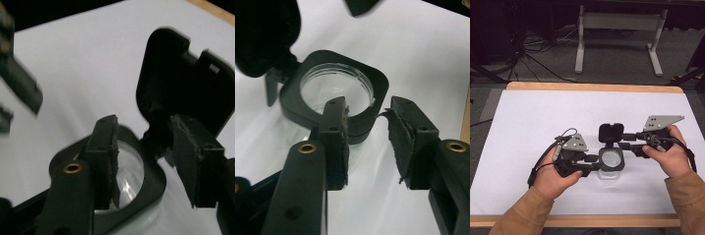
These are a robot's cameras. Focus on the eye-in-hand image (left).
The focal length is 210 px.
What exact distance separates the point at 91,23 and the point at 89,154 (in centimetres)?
44.6

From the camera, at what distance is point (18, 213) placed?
62 millimetres

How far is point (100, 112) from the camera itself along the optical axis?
30.6 cm

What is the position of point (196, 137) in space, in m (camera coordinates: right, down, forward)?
(0.029, 0.007, 0.078)

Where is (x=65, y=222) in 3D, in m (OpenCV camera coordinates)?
(-0.012, 0.024, 0.049)

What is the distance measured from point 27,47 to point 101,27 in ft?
0.497

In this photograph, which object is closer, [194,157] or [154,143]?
[194,157]

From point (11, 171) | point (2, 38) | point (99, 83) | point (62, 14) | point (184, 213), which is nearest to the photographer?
point (2, 38)

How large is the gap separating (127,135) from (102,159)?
0.106 metres

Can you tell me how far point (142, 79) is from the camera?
0.164 meters

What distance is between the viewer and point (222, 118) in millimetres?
120

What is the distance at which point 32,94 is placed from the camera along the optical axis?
14.8cm

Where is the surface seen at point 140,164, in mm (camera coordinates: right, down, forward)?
(18, 36, 163)

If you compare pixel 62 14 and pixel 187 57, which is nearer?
pixel 187 57

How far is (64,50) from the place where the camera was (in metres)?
0.404

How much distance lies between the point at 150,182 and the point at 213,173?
8.4 centimetres

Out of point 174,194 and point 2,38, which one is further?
point 174,194

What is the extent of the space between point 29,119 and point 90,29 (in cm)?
24.1

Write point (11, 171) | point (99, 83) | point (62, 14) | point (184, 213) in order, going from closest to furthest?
point (184, 213)
point (11, 171)
point (99, 83)
point (62, 14)

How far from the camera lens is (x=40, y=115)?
1.018ft

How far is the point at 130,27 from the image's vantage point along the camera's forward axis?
44.1cm

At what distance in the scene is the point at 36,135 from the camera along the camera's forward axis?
0.948 feet
